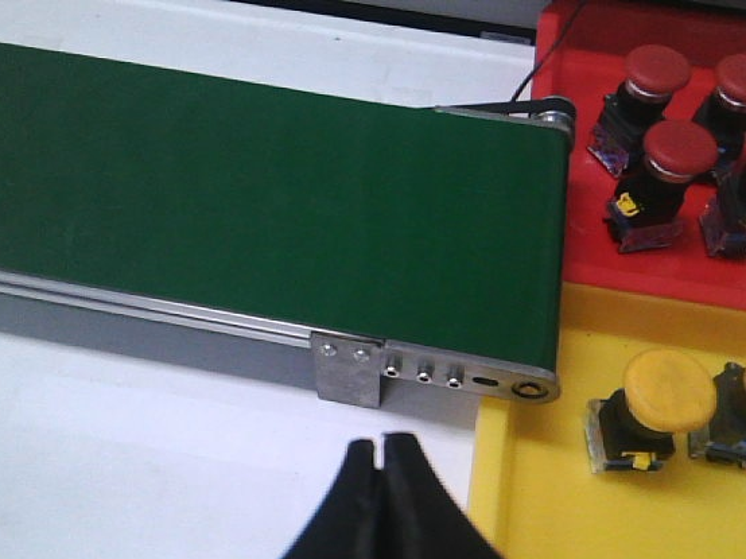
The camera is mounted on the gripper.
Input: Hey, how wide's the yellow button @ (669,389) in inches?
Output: 1.4 inches
